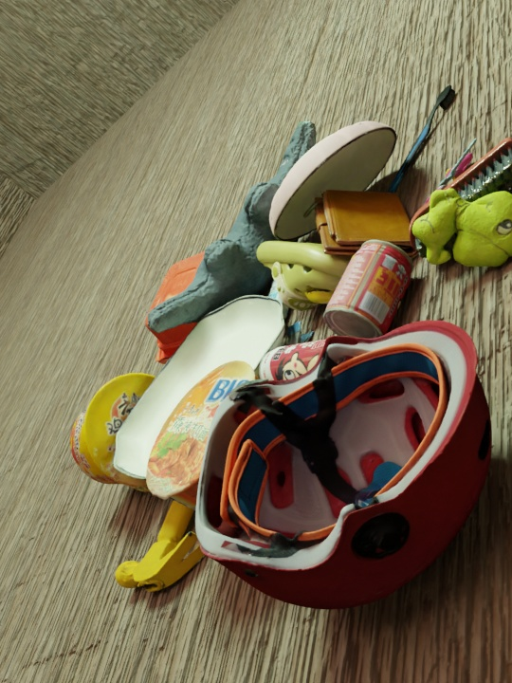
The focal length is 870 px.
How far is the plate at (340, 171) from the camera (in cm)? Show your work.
Edges: (269, 222), (393, 129)
Real size ≈ 19.0 cm
Apparent size = √((393 − 269)² + (222 − 129)²) = 155 px
Depth = focal length × real size ÷ apparent size = 870 × 19.0 ÷ 155 = 106.6 cm
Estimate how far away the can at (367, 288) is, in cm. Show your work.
Edges: (391, 243), (348, 336)
Real size ≈ 10.5 cm
Apparent size = √((391 − 348)² + (336 − 243)²) = 102 px
Depth = focal length × real size ÷ apparent size = 870 × 10.5 ÷ 102 = 89.6 cm
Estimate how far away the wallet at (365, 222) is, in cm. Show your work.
Edges: (314, 222), (410, 222)
Real size ≈ 10.8 cm
Apparent size = 410 − 314 = 96 px
Depth = focal length × real size ÷ apparent size = 870 × 10.8 ÷ 96 = 97.9 cm
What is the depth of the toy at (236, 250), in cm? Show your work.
Edges: (314, 124), (150, 331)
Real size ≈ 34.6 cm
Apparent size = √((314 − 150)² + (331 − 124)²) = 264 px
Depth = focal length × real size ÷ apparent size = 870 × 34.6 ÷ 264 = 114.0 cm
